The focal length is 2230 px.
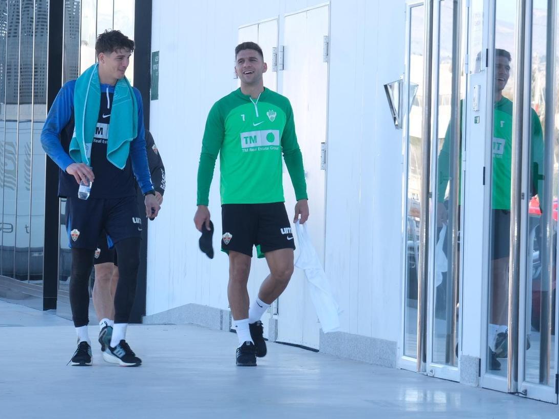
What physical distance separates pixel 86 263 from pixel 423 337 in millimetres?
1822

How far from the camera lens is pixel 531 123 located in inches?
394

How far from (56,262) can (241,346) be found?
37.9ft

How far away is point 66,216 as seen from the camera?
1186 cm

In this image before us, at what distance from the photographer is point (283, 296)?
14703 mm

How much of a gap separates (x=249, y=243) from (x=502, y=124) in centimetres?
220

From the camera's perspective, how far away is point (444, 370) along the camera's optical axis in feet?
36.8

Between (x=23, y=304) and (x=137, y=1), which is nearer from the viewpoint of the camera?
(x=137, y=1)

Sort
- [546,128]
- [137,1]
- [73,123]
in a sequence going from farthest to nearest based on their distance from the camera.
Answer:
[137,1] > [73,123] > [546,128]

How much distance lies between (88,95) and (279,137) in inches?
49.8

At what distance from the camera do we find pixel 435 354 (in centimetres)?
1147

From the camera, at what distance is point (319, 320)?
13.1 m

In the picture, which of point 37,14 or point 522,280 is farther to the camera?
point 37,14

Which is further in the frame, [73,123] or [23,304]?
[23,304]

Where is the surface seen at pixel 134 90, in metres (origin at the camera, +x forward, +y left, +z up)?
(12.08, 0.79, 0.65)

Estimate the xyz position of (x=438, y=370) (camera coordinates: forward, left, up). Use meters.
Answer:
(11.32, -0.81, -0.82)

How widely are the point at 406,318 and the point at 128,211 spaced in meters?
1.59

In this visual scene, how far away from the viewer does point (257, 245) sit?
1238 cm

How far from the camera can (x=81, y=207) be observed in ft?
38.0

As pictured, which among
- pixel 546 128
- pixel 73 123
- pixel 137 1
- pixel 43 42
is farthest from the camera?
pixel 43 42

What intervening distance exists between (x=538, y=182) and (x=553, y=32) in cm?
68

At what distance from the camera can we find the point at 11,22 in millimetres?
26409

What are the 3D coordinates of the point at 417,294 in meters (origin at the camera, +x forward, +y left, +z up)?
(11.78, -0.73, -0.45)
